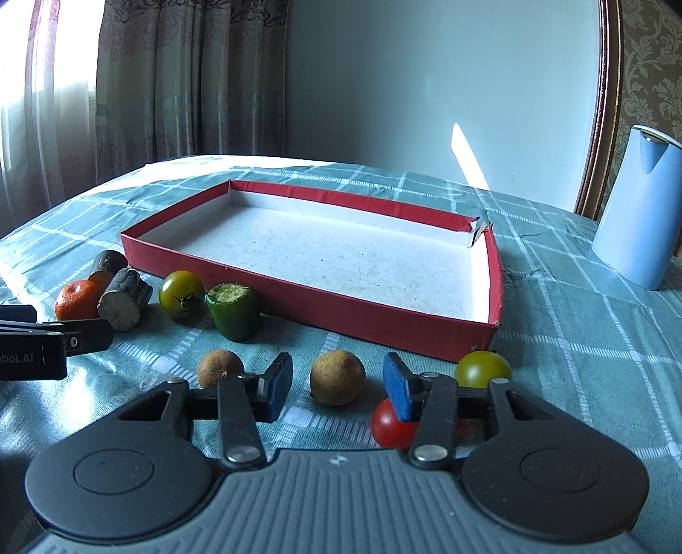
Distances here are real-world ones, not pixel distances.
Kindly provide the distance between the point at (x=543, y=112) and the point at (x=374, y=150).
0.656 m or so.
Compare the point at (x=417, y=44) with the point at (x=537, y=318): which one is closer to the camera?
The point at (x=537, y=318) is nearer.
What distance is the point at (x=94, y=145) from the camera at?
Roughly 0.675 m from the viewpoint.
